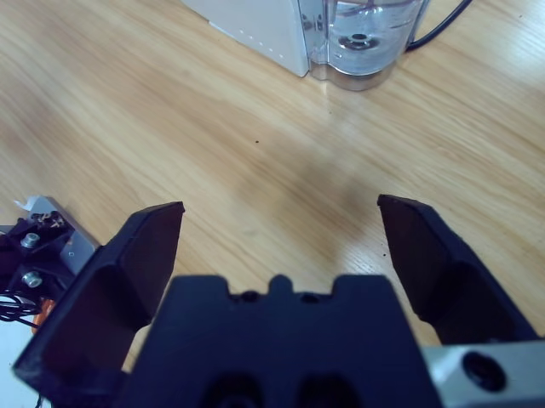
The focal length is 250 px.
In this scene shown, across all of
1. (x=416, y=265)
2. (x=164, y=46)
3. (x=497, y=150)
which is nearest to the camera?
(x=416, y=265)

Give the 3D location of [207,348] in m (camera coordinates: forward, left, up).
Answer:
(0.044, 0.013, -0.023)

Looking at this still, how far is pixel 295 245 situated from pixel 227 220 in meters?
0.072

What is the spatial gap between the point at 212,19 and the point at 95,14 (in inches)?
6.89

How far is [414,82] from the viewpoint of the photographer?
0.735 feet

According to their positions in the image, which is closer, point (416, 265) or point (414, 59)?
point (416, 265)

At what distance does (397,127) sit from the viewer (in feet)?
0.741

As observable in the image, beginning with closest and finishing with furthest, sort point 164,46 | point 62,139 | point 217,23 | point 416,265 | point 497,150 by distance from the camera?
point 416,265
point 497,150
point 217,23
point 164,46
point 62,139

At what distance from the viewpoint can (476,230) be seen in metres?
0.210

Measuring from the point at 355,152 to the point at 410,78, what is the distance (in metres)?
0.081

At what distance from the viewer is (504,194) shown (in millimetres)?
206

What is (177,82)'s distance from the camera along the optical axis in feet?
0.899

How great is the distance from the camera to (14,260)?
25.0 centimetres

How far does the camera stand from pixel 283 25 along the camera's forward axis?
0.186 m

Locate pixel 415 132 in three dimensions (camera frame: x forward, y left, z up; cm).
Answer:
(22.2, -12.0, 7.4)

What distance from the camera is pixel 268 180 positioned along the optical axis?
0.815 ft

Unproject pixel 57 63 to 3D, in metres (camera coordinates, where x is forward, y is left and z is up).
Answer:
(0.312, 0.283, 0.195)

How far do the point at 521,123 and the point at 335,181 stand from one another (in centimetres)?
16.0

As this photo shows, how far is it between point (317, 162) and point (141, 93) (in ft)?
0.703

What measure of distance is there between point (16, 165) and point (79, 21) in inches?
7.95

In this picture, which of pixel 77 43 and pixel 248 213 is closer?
pixel 248 213

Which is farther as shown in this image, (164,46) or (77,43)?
(77,43)

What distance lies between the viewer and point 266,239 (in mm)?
246
